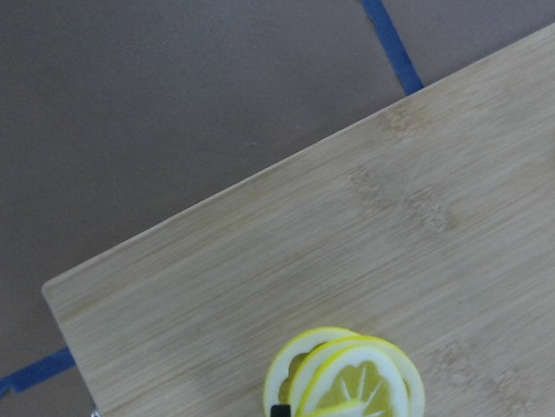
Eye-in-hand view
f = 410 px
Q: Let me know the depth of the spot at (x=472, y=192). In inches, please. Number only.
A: 8.1
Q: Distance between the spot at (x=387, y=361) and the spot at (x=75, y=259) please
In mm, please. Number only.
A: 155
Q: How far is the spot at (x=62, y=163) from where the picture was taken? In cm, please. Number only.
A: 20.8
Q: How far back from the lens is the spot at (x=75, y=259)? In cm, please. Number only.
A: 20.5
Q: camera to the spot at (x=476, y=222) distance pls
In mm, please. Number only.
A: 204
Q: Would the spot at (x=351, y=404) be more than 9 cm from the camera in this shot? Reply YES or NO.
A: YES
